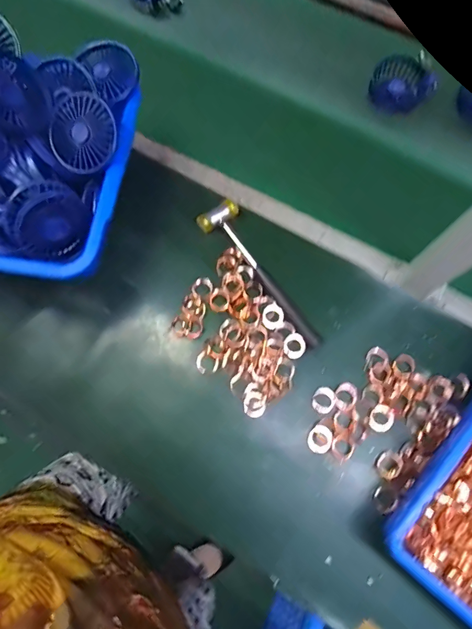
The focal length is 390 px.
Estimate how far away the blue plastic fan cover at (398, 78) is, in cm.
62.5
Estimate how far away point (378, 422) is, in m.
0.484
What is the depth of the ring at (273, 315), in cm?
52.0
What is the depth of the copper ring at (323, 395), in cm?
49.0
